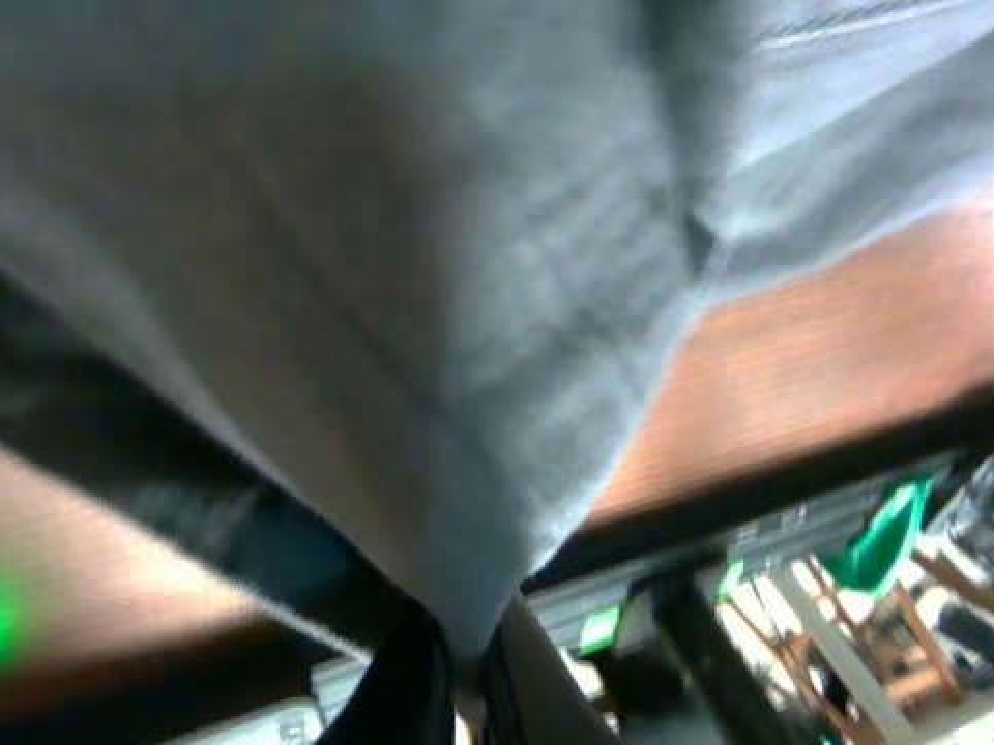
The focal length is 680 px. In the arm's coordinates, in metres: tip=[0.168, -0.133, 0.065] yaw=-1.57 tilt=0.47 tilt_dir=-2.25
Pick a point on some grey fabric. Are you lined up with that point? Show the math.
Grey fabric: at (390, 216)
Where the gripper would land: (335, 306)
Error right in the picture ≈ 0.015 m
Error up in the picture ≈ 0.015 m
Picture right, in the arm's axes = (cos(yaw), sin(yaw)) = (cos(-1.57), sin(-1.57)) = (0.001, -1.000)
Picture up, in the arm's axes = (-sin(yaw), cos(yaw)) = (1.000, 0.001)
Move = error right · picture right + error up · picture up = 0.015 · (0.001, -1.000) + 0.015 · (1.000, 0.001) = (0.015, -0.015) m
New position = tip + move = (0.168, -0.133) + (0.015, -0.015) = (0.183, -0.148) m
Length of the move = √(0.015² + (-0.015)²) = 0.021 m
Lined up (within 0.02 m)? 0.021 ≥ 0.02, so no
